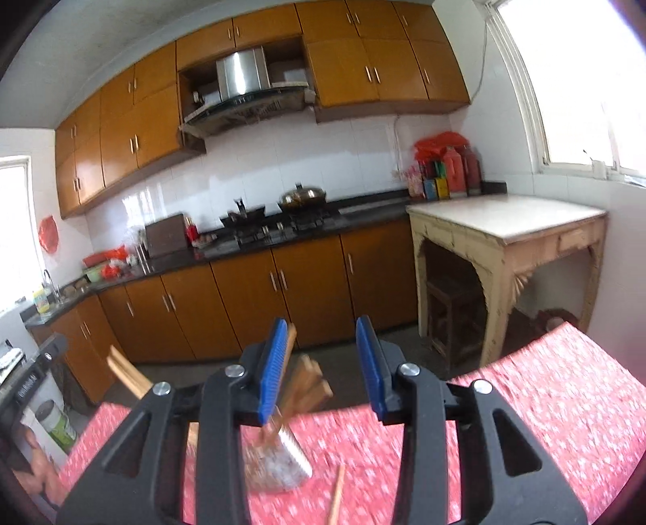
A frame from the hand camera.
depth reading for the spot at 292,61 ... 4.7 ft.
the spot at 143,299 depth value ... 4.3 ft.
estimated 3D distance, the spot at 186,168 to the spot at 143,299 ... 3.4 ft.
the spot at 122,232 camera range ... 5.6 ft.
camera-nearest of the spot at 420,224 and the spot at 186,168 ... The spot at 420,224.
